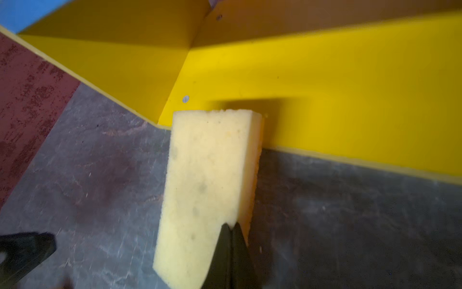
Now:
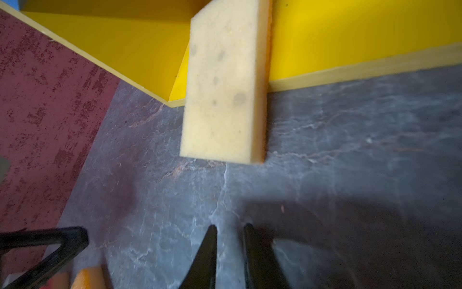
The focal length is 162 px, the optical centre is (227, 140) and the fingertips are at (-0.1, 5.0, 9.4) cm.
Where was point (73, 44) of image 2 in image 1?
[60, 63]
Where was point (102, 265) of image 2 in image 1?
[64, 286]
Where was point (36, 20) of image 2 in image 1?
[30, 42]
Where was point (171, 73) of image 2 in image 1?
[161, 96]
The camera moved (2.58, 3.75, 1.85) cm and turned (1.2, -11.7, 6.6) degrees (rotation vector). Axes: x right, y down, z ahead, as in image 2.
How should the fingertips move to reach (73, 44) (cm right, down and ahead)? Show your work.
Same point in image 1: (60, 63)
Lens distortion: small
Corrected for the turn = (60, 63) rotated by (-1.2, 11.7, -6.6) degrees = (112, 94)
Disparity in y = 94 − 44 = 50 px
Pixels from centre = 94 − 140 = -46 px
Depth = (focal length × move down − pixels from centre × move ahead) / disparity = (162 × 3.75 − (-46) × 1.85) / 50 = (607.5 − (-85.1)) / 50 = 692.6 / 50 = 13.9 cm
Right of the camera ≈ -13.3 cm
Down from the camera ≈ -7.7 cm
From the fingertips = (right, down, depth) − fingertips = (-13.3, -7.7, 13.9) − (-0.1, 5.0, 9.4) = (-13.2, -12.7, 4.5) cm
Would closing now pinch that exact spot? no
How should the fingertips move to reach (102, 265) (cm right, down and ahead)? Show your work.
Same point in image 1: (64, 286)
Lens distortion: small
Corrected for the turn = (64, 286) rotated by (-1.2, 11.7, -6.6) degrees = (132, 284)
Disparity in x = 132 − 102 = 30 px
Pixels from centre = 132 − 227 = -95 px
Depth = (focal length × move right − pixels from centre × move ahead) / disparity = (162 × 2.58 − (-95) × 1.85) / 30 = (417.96 − (-175.75)) / 30 = 593.71 / 30 = 19.8 cm
Right of the camera ≈ -15.4 cm
Down from the camera ≈ 14.4 cm
From the fingertips = (right, down, depth) − fingertips = (-15.4, 14.4, 19.8) − (-0.1, 5.0, 9.4) = (-15.3, 9.4, 10.4) cm
Would closing now pinch that exact spot? no
